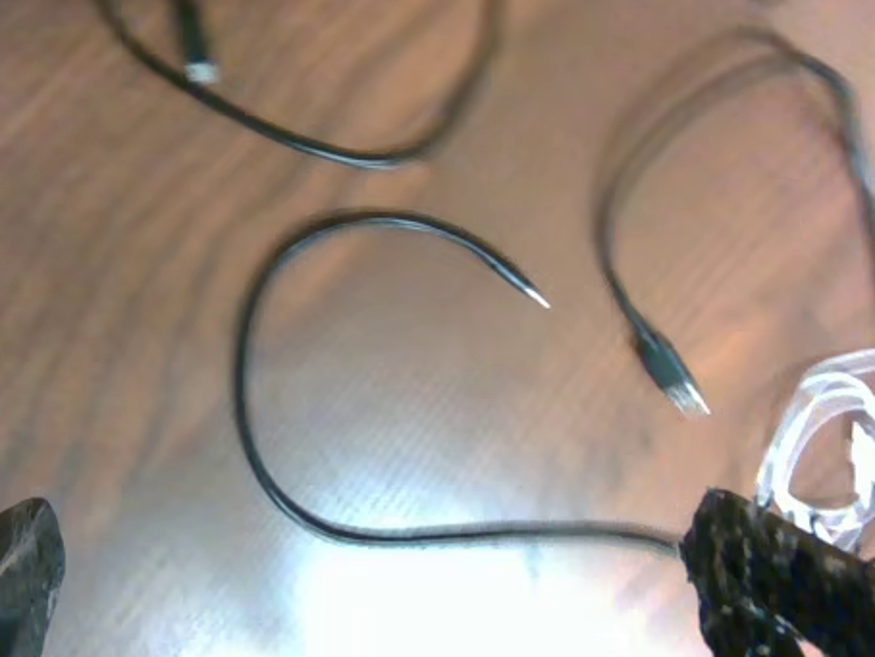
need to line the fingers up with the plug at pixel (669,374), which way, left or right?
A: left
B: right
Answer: B
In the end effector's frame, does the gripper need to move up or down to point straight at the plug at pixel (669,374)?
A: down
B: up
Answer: A
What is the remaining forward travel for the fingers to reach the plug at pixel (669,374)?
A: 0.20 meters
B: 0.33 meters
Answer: A
